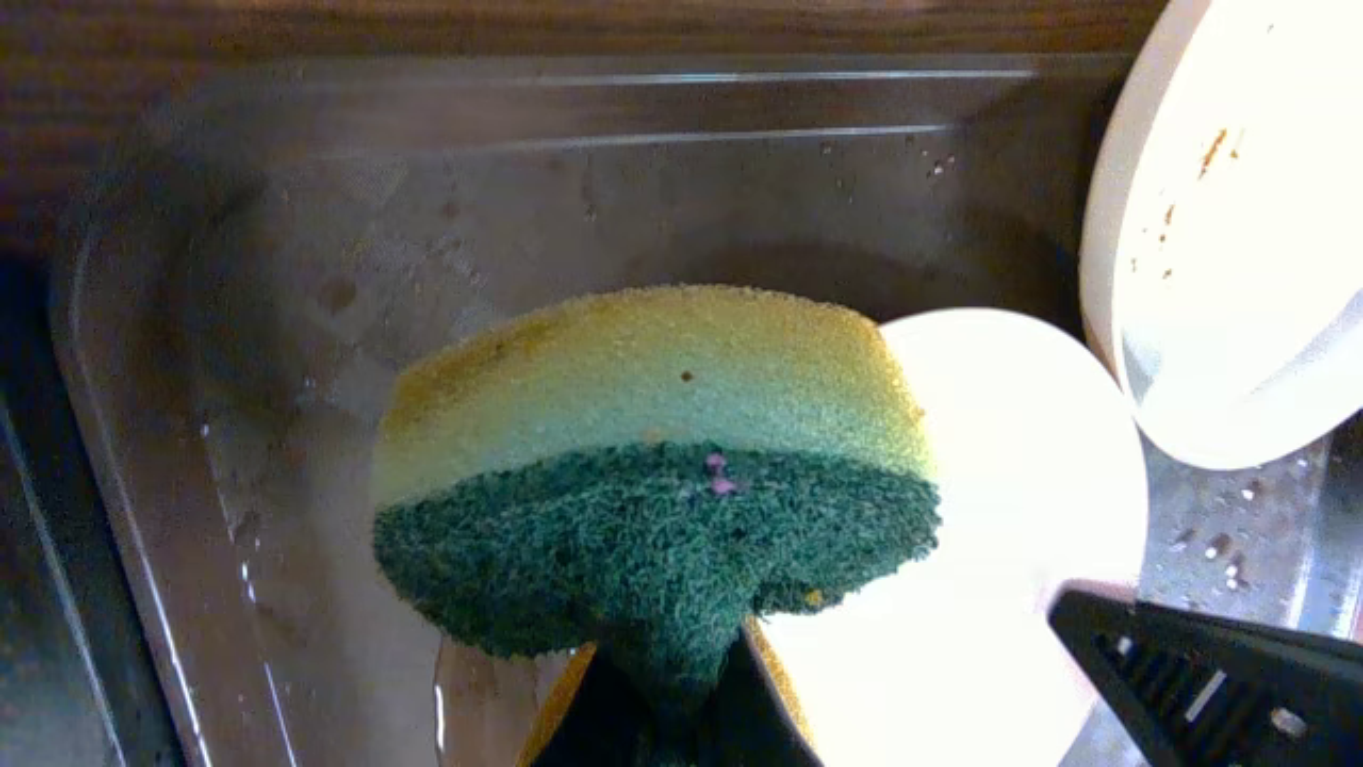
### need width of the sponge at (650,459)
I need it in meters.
Roughly 0.040 m

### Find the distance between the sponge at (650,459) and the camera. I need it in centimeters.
Roughly 6.1 cm

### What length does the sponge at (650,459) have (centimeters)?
Roughly 5.6 cm

